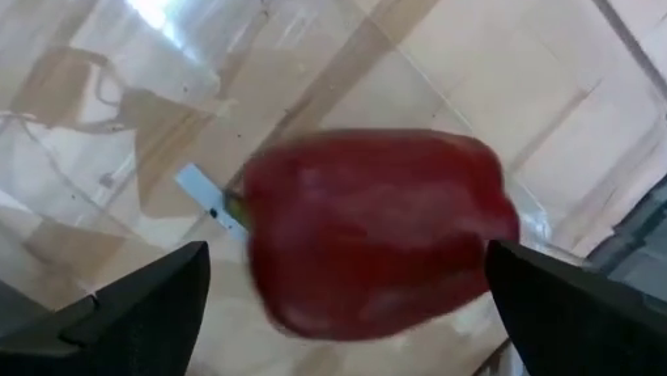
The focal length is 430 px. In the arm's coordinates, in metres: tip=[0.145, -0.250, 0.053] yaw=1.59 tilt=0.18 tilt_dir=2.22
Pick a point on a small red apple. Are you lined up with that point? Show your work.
Small red apple: pixel (372, 229)
Going straight down, the gripper lands at: (346, 256)
Error right in the image ≈ 0.007 m
Error up in the image ≈ 0.007 m
Image right, in the arm's axes = (cos(yaw), sin(yaw)) = (cos(1.59), sin(1.59)) = (-0.019, 1.000)
Image up, in the arm's axes = (-sin(yaw), cos(yaw)) = (-1.000, -0.019)
Move = error right * image right + error up * image up = 0.007 * (-0.019, 1.000) + 0.007 * (-1.000, -0.019) = (-0.007, 0.007) m
Goal = tip + move = (0.145, -0.250) + (-0.007, 0.007) = (0.138, -0.243) m
Length of the move = sqrt((-0.007)^2 + 0.007^2) = 0.010 m
Lined up (within 0.02 m)? 0.010 < 0.02, so yes
